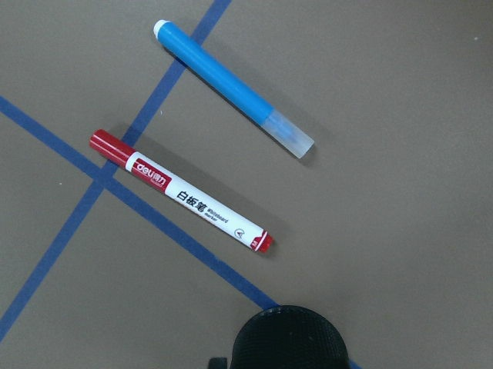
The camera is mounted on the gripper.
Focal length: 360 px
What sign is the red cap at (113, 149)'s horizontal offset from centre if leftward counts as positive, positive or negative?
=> Positive
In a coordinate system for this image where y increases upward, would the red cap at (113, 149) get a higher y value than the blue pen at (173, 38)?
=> No
